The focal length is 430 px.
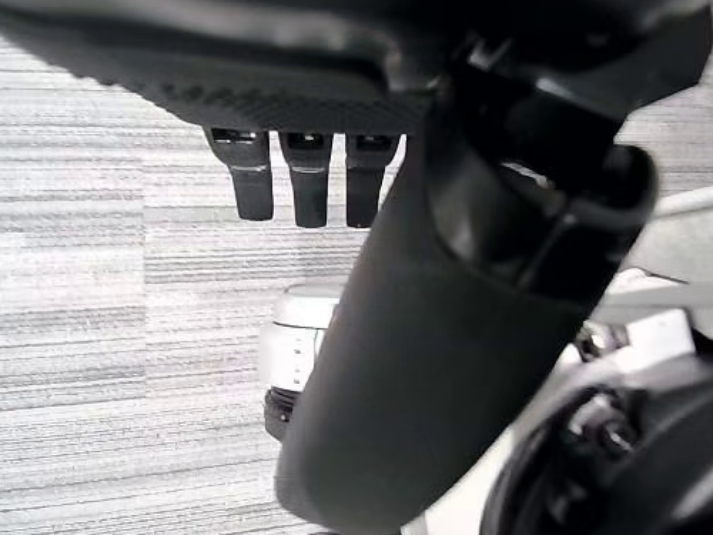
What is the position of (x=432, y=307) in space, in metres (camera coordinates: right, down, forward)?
(0.011, 0.006, 0.064)

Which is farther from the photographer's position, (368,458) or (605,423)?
(605,423)

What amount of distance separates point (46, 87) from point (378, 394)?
700 millimetres

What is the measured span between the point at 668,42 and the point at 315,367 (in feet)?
0.24

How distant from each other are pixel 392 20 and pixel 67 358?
65.7 centimetres

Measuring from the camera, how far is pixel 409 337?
68mm

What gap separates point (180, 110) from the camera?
0.245 ft

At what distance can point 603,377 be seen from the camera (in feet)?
0.47

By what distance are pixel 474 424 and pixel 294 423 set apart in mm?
40

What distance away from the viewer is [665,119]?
0.73m

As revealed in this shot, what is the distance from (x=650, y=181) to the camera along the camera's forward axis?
0.205 feet

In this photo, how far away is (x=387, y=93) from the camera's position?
0.06 meters

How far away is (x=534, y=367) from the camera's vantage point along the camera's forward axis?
0.07 meters

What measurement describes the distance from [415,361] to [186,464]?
623 millimetres

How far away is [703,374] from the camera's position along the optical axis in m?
0.12

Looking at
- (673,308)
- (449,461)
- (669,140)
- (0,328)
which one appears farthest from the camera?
(669,140)

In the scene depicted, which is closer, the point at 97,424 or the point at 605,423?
the point at 605,423

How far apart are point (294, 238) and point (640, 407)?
533mm

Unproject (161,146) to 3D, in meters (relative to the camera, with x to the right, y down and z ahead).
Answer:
(-0.269, -0.167, 0.596)

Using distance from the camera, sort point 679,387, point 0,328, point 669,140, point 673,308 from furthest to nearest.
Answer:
point 669,140
point 0,328
point 673,308
point 679,387

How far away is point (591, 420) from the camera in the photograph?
0.12 metres

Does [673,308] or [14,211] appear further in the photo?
[14,211]

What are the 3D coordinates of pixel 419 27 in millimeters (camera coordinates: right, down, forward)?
(7, -28, 51)
